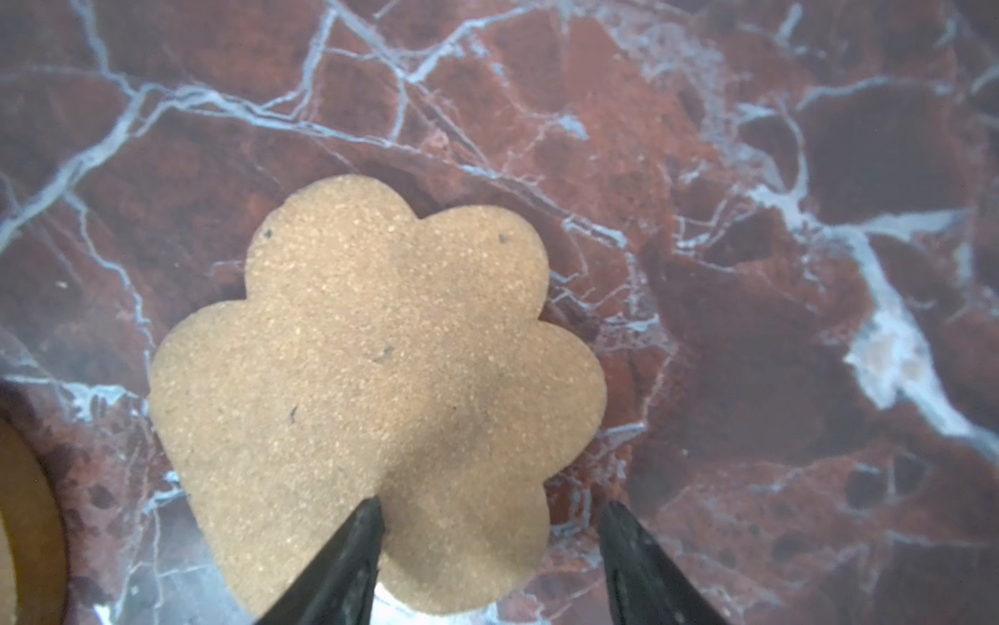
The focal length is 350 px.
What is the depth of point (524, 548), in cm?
9.8
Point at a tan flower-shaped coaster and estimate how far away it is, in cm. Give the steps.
Position in the image: (386, 376)
Endpoints: (188, 493), (548, 324)
Span in the image = √((548 − 188)² + (493 − 324)²) = 398 px
Physical span ≈ 11.1 cm
Depth = focal length × physical span ÷ span in the image = 350 × 11.1 ÷ 398 = 9.8 cm
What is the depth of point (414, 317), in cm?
9.5
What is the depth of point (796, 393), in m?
0.099
